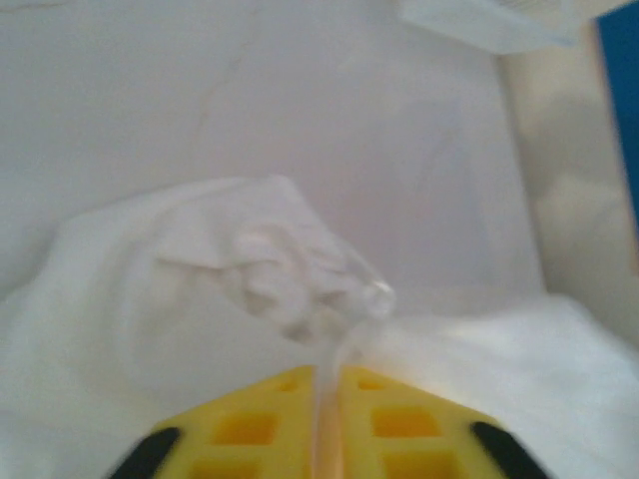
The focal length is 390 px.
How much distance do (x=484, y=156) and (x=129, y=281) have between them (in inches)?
20.42

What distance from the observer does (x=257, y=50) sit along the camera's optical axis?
343 mm

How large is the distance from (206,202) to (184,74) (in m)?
0.099

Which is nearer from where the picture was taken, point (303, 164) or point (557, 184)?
point (303, 164)

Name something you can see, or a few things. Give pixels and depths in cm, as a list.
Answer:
- t-shirt (230, 270): 30.0 cm

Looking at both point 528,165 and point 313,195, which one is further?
point 528,165

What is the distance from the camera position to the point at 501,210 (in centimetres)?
59.9

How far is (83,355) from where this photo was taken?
0.765 ft

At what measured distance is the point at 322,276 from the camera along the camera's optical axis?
1.170ft

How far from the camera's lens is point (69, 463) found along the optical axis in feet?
0.731

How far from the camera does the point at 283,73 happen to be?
0.358 metres

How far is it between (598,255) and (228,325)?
0.654 m

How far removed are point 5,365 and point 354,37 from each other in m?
0.418

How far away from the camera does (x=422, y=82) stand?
0.502 meters

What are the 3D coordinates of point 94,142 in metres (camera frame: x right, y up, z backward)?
(-0.146, 0.062, -0.251)

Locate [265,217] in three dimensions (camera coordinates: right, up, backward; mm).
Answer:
(-46, 18, -327)

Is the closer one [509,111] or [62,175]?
[62,175]

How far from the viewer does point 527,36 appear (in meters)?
0.536
